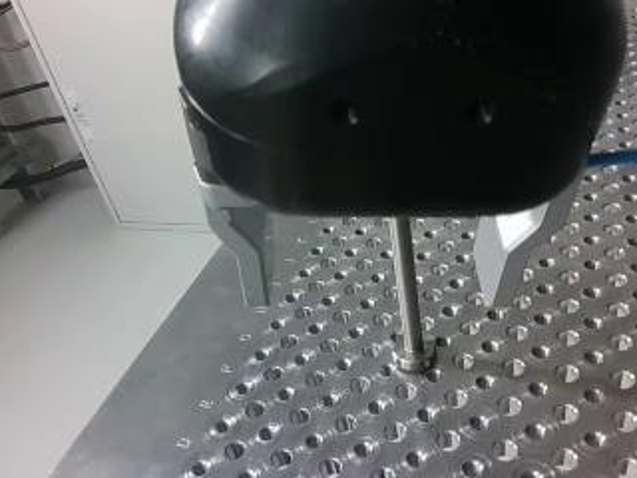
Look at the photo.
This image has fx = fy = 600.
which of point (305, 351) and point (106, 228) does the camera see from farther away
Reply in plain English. That's point (106, 228).
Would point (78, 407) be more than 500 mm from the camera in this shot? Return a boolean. True
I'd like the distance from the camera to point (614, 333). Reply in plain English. It's about 251 mm away.
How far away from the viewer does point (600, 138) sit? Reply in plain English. The camera is 383 mm from point (600, 138).
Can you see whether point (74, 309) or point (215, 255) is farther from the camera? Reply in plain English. Farther: point (74, 309)
